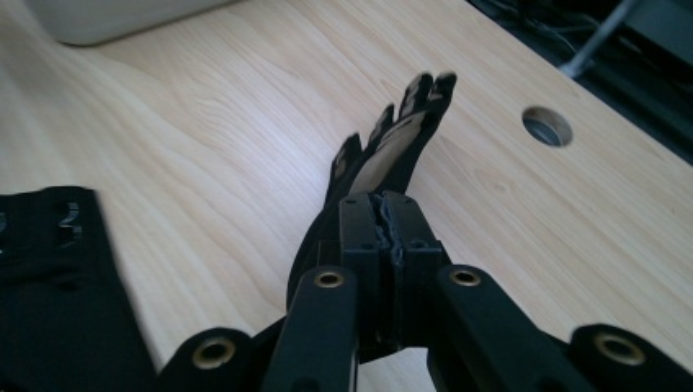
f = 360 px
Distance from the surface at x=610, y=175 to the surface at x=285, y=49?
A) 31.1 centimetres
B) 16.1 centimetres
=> A) 31.1 centimetres
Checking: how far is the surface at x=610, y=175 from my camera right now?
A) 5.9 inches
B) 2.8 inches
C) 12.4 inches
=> C) 12.4 inches
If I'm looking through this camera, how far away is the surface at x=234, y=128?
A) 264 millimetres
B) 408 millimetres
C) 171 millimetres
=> A) 264 millimetres
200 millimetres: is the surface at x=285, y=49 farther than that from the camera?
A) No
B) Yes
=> B) Yes
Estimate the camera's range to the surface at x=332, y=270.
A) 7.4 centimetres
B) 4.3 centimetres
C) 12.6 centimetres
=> A) 7.4 centimetres
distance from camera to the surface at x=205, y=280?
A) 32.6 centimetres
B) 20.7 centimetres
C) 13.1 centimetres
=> B) 20.7 centimetres
